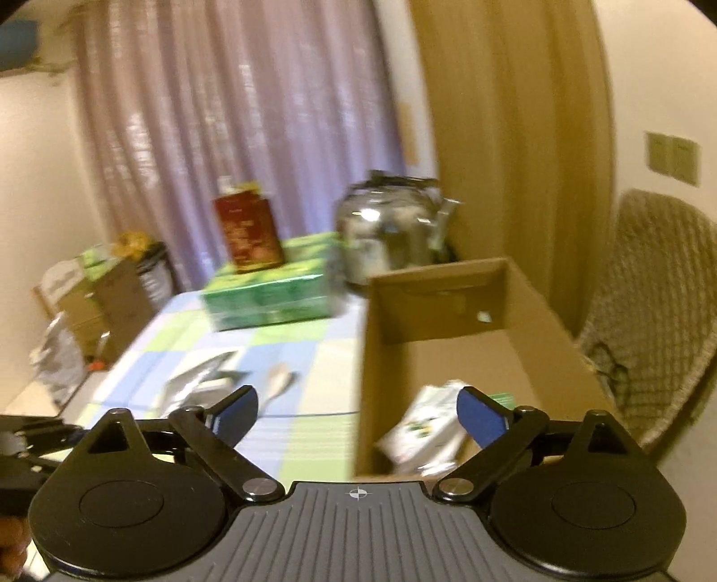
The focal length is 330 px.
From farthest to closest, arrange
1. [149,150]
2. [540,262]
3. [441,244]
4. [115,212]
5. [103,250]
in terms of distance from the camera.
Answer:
1. [115,212]
2. [149,150]
3. [103,250]
4. [540,262]
5. [441,244]

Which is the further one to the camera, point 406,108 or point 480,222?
point 406,108

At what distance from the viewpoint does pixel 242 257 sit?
25.21 inches

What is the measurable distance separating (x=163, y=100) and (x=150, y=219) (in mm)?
675

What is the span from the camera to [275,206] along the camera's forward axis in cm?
153.5

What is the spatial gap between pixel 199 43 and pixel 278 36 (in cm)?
39.6

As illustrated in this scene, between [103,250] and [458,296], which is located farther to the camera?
[103,250]

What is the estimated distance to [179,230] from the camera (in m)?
1.591

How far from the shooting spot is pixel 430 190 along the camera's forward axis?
628mm

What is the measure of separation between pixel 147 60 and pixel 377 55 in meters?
1.196

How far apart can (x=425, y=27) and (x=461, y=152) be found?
30.1 centimetres

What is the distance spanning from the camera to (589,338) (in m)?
0.746

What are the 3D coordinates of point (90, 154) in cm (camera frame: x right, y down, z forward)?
(-158.5, -92.3, 136.0)

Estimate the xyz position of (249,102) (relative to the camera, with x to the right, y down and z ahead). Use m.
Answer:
(-0.496, -0.961, 1.282)

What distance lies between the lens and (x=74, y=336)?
3.325 ft

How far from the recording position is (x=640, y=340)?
1.765 ft

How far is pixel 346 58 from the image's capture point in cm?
116.9

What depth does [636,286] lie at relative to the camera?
0.551 meters

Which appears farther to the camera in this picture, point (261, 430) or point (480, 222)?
point (480, 222)

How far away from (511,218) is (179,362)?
2.615ft

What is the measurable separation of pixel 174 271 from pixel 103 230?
628 mm

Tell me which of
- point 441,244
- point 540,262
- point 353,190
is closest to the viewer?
point 441,244

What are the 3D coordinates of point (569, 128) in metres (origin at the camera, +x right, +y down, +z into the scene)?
(0.502, -0.427, 0.587)
